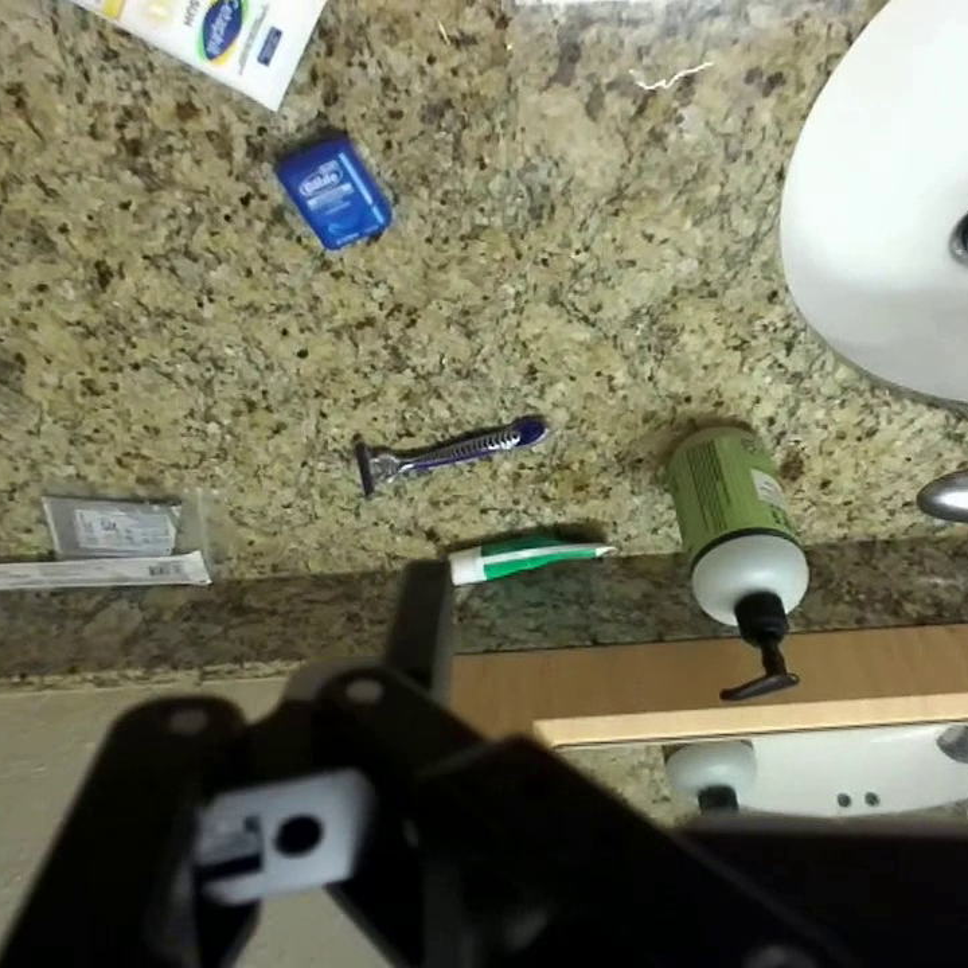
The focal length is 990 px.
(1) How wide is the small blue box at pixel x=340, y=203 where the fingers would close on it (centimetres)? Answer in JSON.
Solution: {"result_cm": 4}
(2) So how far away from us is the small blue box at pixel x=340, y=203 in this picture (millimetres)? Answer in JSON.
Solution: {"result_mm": 502}
